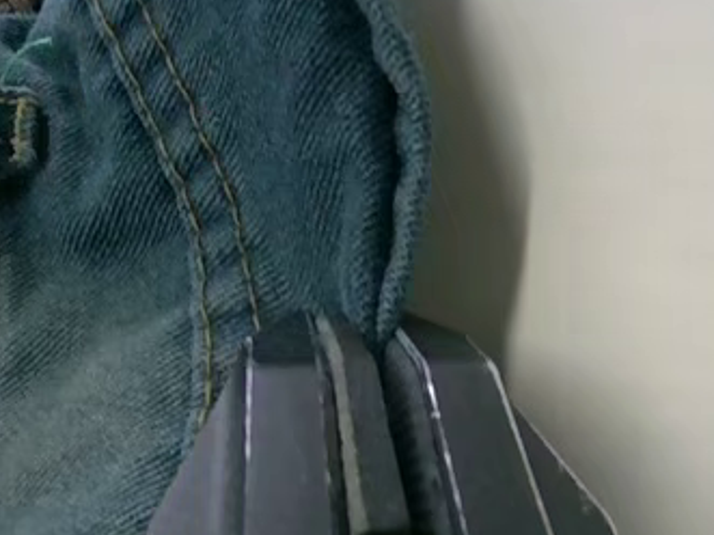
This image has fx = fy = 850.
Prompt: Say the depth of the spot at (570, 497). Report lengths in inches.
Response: 2.5

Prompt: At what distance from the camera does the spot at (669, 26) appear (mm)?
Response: 93

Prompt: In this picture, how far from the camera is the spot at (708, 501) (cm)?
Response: 8.1

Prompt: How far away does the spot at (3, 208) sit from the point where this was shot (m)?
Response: 0.122

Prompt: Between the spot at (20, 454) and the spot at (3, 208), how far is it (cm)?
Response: 3.7

